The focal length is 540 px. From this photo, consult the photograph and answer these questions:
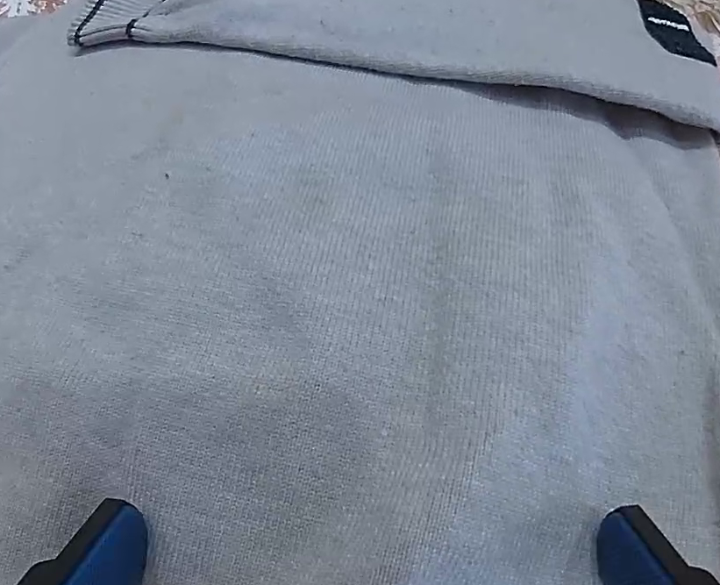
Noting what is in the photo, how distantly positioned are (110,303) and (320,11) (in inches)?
6.28

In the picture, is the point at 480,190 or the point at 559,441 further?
the point at 480,190

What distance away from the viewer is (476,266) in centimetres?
14.1

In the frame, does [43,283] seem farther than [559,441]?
Yes

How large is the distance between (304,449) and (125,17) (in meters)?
0.224

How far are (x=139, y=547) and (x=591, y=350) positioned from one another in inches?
4.56

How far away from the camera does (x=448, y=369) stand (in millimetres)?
123

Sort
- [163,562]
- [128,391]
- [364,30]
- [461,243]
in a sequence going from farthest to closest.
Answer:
1. [364,30]
2. [461,243]
3. [128,391]
4. [163,562]

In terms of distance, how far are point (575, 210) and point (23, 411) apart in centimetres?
16.5

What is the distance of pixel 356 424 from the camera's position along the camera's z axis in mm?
116

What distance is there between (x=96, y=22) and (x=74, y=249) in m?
0.150

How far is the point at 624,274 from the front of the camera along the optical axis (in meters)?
0.142

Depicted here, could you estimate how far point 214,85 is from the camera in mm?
191

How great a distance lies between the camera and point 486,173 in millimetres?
163

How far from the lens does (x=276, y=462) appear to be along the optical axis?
4.40 inches

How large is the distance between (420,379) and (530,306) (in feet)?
0.117

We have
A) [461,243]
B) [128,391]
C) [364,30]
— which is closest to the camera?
[128,391]

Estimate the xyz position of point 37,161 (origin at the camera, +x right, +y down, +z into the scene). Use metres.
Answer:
(-0.120, -0.051, 0.172)

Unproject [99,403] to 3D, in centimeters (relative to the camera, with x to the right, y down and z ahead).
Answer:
(-6.3, 2.6, 11.7)

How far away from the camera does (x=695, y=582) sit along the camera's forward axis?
0.226 feet

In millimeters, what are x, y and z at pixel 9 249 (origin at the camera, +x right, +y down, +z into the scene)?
(-113, -16, 148)

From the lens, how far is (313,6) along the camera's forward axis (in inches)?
8.68
